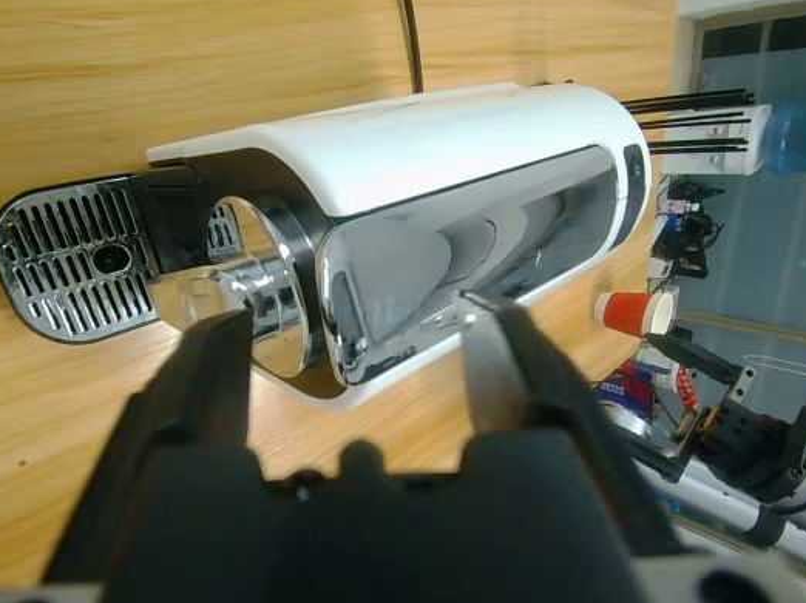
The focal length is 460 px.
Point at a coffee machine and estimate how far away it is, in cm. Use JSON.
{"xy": [342, 225], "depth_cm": 13.2}
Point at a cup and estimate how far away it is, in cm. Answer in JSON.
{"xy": [633, 313], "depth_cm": 70.1}
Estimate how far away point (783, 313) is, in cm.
200.0
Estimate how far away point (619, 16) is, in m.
0.572
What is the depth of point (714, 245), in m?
2.122
